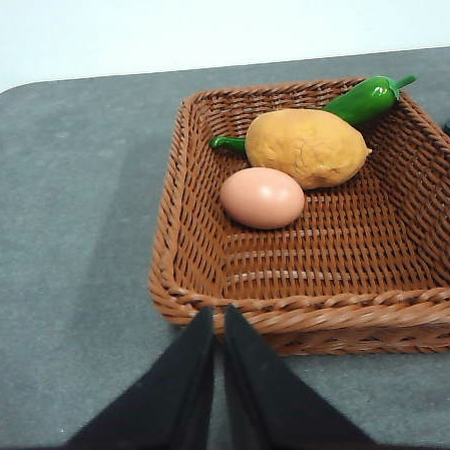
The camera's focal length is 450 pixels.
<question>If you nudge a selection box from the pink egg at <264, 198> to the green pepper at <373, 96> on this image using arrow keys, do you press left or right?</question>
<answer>right</answer>
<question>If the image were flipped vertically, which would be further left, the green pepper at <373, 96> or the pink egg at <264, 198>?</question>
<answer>the pink egg</answer>
